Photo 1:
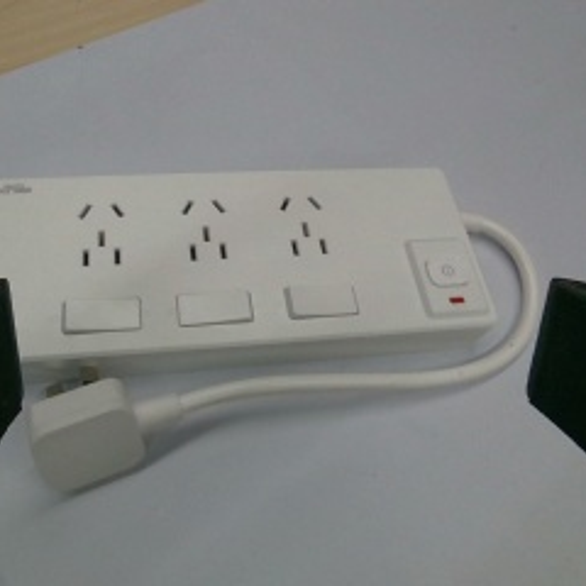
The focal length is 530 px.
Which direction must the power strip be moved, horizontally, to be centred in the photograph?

right

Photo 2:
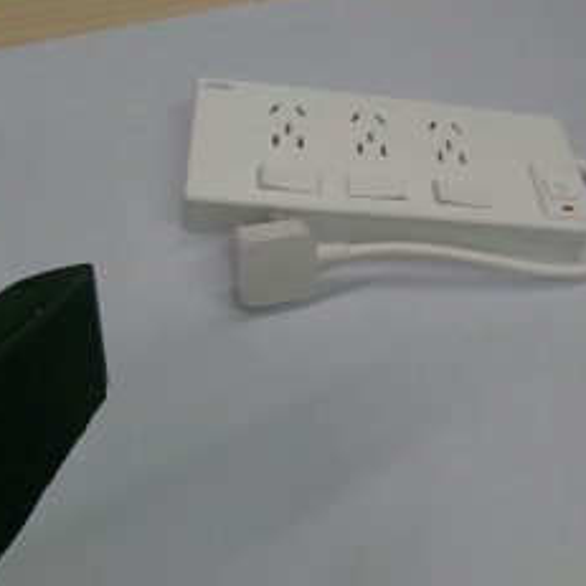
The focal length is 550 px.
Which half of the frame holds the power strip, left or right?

right

